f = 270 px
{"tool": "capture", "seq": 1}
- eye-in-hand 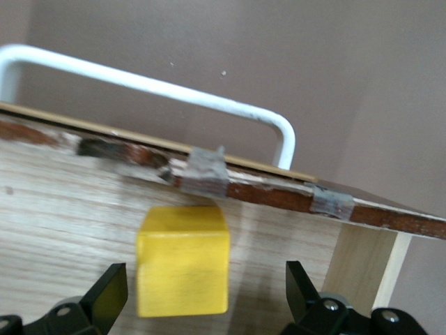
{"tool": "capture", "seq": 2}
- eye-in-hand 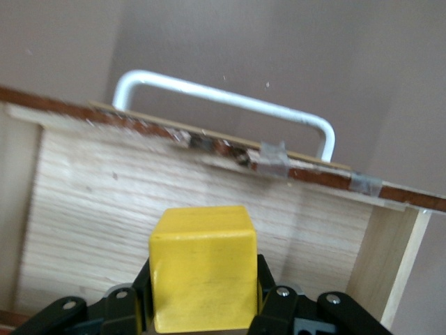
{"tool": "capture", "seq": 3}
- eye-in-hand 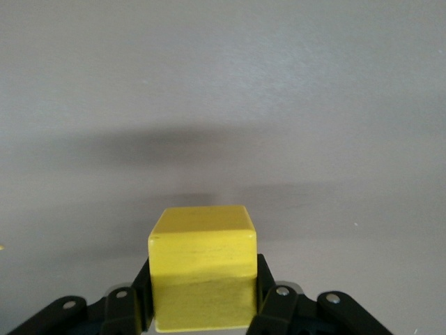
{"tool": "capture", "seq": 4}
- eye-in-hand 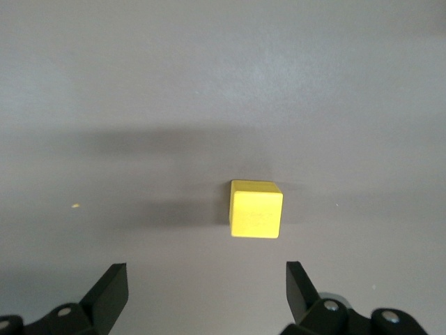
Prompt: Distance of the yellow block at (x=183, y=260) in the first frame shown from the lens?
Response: 141 mm

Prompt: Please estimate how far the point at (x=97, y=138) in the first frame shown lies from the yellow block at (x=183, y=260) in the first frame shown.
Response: 74 mm

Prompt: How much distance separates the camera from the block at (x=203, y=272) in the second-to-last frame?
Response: 123 mm

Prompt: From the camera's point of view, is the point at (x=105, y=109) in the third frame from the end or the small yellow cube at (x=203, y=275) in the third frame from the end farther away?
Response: the point at (x=105, y=109) in the third frame from the end

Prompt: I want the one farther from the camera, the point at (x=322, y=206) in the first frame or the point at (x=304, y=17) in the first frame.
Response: the point at (x=304, y=17) in the first frame

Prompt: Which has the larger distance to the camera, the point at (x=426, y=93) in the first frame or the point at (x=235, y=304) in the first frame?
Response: the point at (x=426, y=93) in the first frame

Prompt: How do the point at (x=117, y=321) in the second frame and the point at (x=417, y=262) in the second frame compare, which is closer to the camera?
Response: the point at (x=117, y=321) in the second frame

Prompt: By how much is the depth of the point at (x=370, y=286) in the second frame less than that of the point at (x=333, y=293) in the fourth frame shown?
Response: 121 mm

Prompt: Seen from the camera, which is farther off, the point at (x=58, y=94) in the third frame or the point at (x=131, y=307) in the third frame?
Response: the point at (x=58, y=94) in the third frame

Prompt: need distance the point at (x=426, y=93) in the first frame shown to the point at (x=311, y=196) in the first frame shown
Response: 297 mm

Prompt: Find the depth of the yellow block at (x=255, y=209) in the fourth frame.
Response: 269 mm

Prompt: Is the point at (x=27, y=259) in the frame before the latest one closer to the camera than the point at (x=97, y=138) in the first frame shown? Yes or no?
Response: no

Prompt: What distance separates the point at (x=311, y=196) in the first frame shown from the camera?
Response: 124 mm

